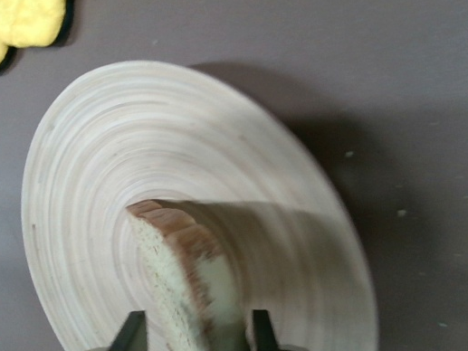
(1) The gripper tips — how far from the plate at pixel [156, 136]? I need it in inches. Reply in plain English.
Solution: The plate at pixel [156, 136] is located 5.1 inches from the end effector's fingertips.
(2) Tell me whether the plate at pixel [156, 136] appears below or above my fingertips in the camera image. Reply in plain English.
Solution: In the camera image, the plate at pixel [156, 136] is above the fingertips.
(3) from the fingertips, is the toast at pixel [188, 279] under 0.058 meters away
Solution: yes
